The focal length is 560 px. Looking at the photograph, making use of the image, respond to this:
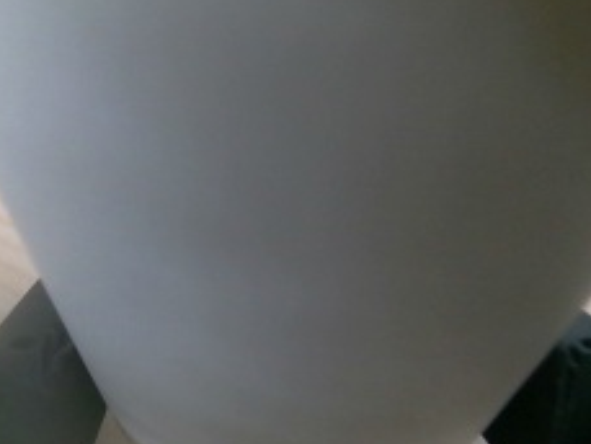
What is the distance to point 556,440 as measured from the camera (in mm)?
73

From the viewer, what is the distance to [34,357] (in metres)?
0.067

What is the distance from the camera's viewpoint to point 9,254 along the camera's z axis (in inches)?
4.71

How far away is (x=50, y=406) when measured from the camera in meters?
0.067
